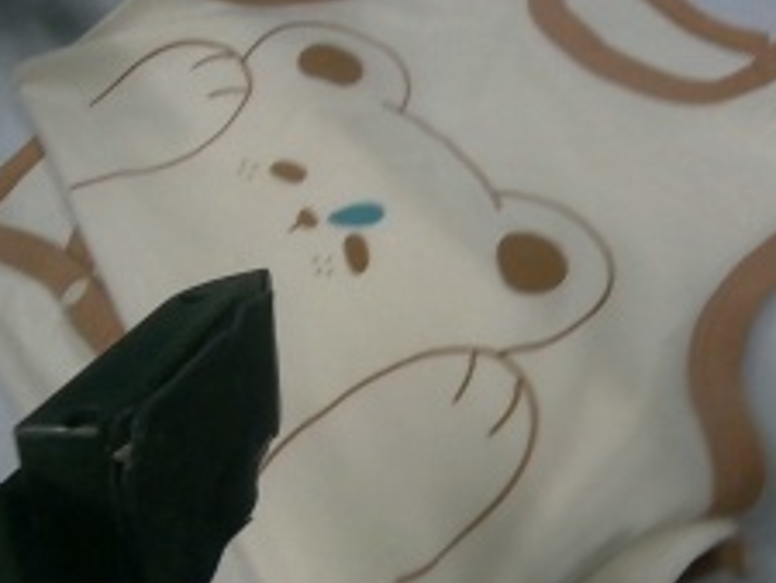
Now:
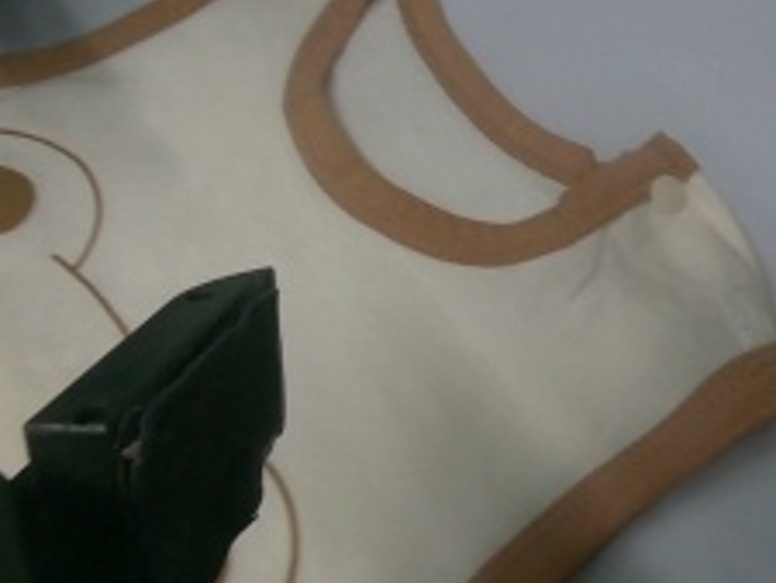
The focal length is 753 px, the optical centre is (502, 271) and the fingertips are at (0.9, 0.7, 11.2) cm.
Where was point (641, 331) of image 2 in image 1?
out of view
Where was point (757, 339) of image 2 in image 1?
out of view
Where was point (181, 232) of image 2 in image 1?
[473, 89]
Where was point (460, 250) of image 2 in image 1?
[684, 95]
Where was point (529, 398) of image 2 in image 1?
[751, 175]
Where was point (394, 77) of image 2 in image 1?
out of view
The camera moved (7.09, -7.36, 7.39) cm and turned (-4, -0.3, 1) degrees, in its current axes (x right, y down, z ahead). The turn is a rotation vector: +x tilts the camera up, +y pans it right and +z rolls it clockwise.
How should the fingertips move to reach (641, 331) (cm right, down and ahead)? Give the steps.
Same point in image 1: out of view, so can't triangulate
Depth: about 16.0 cm
Right of the camera = (x - centre x) * depth / focal length = (641 - 502) * 16.0 / 753 = 3.0 cm
Down from the camera = (y - centre y) * depth / focal length = (331 - 271) * 16.0 / 753 = 1.3 cm
Offset = (right, down, depth) - fingertips = (3.0, 1.3, 16.0) - (0.9, 0.7, 11.2) = (2.1, 0.6, 4.8) cm
Between the fingers? no
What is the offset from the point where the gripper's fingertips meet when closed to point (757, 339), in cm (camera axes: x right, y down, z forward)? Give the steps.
Same point in image 1: out of view, so can't triangulate
Depth: about 15.6 cm
Right of the camera = (x - centre x) * depth / focal length = (757 - 502) * 15.6 / 753 = 5.3 cm
Down from the camera = (y - centre y) * depth / focal length = (339 - 271) * 15.6 / 753 = 1.4 cm
Offset = (right, down, depth) - fingertips = (5.3, 1.4, 15.6) - (0.9, 0.7, 11.2) = (4.4, 0.7, 4.4) cm
Between the fingers? no
